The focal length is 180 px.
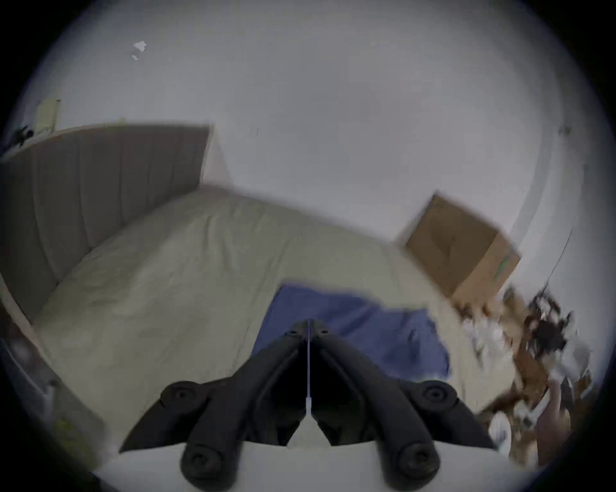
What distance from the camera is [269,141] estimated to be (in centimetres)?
91.8

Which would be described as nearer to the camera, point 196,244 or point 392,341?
point 392,341

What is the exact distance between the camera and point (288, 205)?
1115 mm

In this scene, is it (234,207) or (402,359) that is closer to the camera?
(402,359)

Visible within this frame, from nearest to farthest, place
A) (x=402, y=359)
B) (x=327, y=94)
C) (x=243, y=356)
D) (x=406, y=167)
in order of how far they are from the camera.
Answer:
(x=243, y=356) < (x=402, y=359) < (x=327, y=94) < (x=406, y=167)

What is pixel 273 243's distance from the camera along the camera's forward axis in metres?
0.670

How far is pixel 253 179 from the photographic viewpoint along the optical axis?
3.373 feet

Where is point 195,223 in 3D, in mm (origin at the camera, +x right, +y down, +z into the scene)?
(-430, -91, 609)

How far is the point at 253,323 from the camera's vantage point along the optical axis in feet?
1.200

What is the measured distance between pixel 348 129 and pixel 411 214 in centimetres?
70.1

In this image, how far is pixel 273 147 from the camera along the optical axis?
0.938 metres

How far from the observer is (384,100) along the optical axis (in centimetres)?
77.6

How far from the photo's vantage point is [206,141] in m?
0.798

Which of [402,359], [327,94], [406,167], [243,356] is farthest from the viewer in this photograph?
[406,167]

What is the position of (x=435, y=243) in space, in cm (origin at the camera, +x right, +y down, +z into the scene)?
(83.3, -2.1, 100.9)

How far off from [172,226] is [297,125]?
2.678 ft

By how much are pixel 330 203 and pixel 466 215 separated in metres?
0.851

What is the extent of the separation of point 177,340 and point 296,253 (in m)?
0.487

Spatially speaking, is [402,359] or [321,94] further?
[321,94]

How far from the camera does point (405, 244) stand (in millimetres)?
1249

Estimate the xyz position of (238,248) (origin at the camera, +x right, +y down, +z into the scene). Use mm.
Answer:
(-229, 6, 574)

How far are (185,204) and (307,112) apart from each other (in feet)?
2.614

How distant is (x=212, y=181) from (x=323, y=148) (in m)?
0.724
